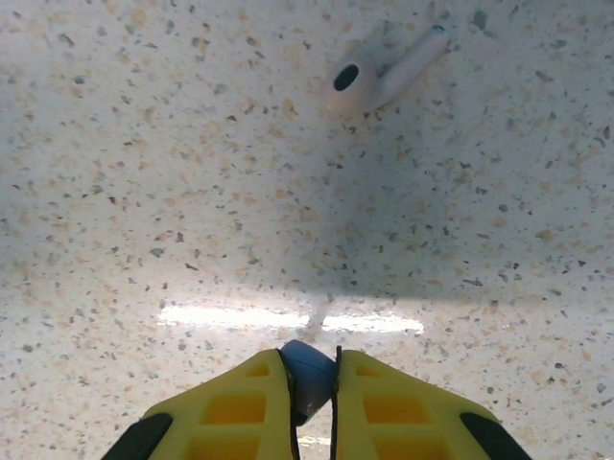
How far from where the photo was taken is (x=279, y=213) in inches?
4.35

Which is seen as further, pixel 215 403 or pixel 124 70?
pixel 124 70

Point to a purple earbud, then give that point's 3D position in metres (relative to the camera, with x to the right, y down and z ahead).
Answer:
(307, 385), at (0.000, 0.034, 0.084)

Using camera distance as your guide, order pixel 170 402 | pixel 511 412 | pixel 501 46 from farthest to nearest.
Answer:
pixel 511 412 → pixel 501 46 → pixel 170 402

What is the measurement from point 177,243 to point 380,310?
6.6 centimetres

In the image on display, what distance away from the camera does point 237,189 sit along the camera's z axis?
0.11 metres

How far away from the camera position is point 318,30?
95mm

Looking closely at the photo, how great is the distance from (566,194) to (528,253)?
1.8 cm

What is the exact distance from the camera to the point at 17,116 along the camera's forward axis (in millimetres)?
114

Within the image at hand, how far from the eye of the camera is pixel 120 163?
11.3 centimetres

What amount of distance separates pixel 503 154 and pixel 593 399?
81 millimetres

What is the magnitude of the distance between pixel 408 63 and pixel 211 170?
6.0 cm

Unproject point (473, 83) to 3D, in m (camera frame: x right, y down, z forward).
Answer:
(0.041, -0.038, 0.094)

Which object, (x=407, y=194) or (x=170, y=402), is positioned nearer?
(x=170, y=402)

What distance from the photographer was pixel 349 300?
0.12 meters

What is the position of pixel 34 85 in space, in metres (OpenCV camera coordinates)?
(-0.081, -0.044, 0.110)

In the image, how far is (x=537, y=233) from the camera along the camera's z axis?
4.01 inches

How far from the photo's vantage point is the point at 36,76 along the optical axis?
10.9 cm
